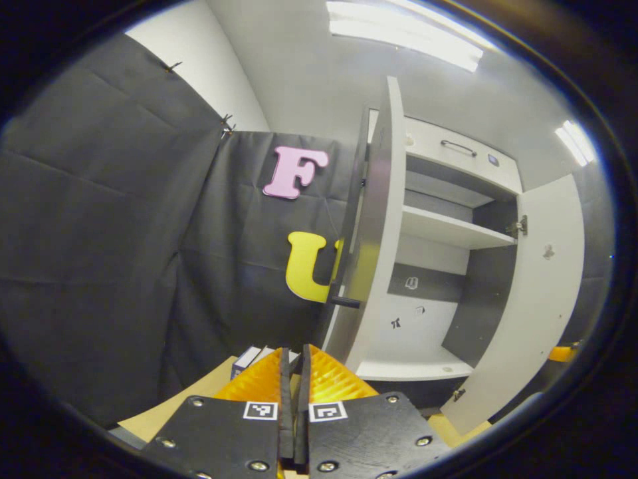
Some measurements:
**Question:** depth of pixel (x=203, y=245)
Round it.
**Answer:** 89 centimetres

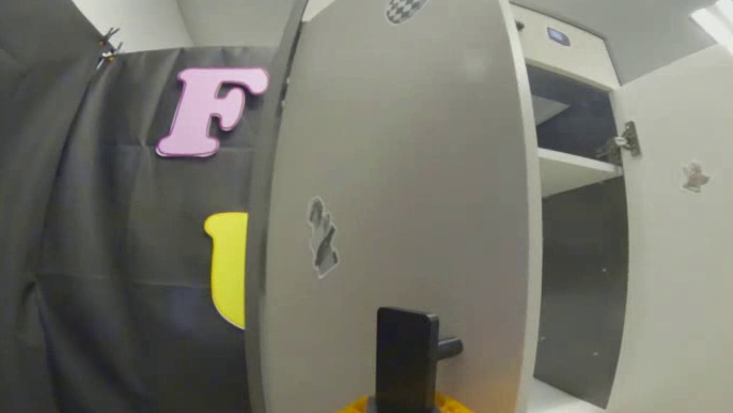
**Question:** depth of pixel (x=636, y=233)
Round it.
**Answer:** 31 centimetres

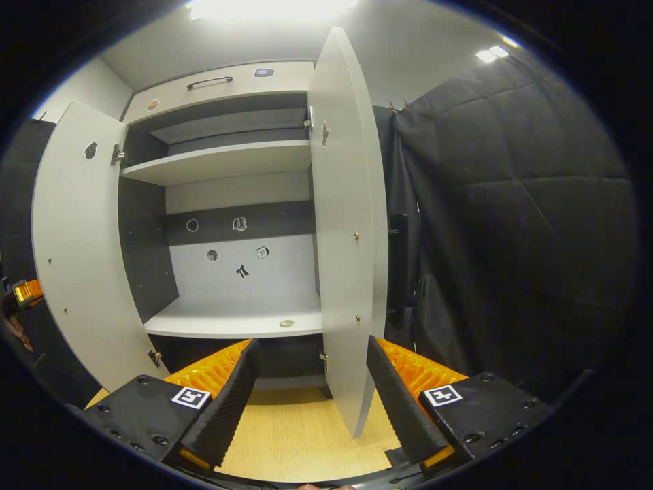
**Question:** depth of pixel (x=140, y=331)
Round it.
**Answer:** 36 centimetres

